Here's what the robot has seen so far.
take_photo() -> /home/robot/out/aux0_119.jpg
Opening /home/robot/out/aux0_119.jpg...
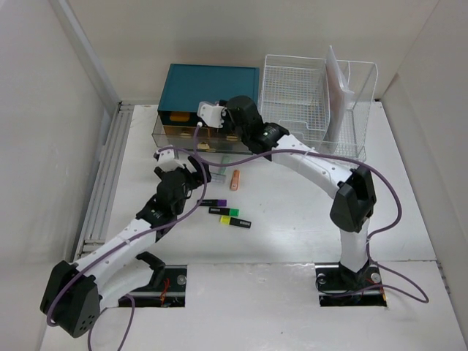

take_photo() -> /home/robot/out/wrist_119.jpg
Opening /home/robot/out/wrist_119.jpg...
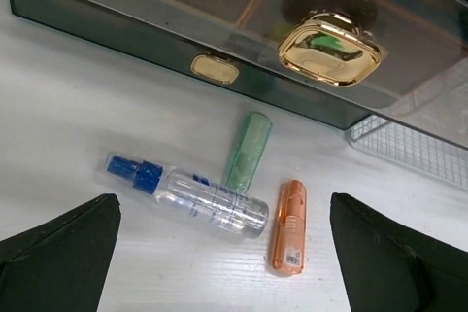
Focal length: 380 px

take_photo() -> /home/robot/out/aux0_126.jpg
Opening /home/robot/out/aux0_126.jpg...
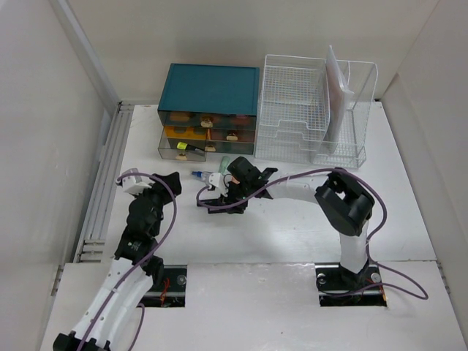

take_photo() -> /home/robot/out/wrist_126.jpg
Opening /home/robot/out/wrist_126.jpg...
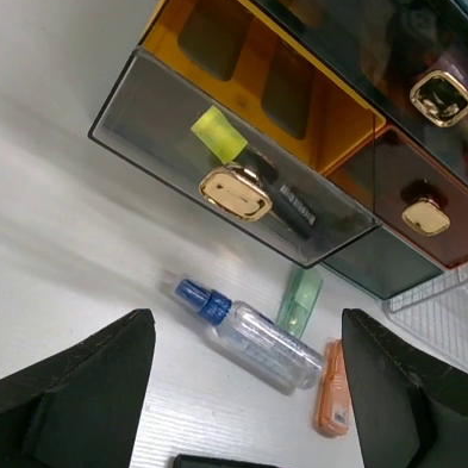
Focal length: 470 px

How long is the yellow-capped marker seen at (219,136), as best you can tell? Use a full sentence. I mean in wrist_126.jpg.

Tip to tip, the yellow-capped marker seen at (219,136) measures about 3 cm.

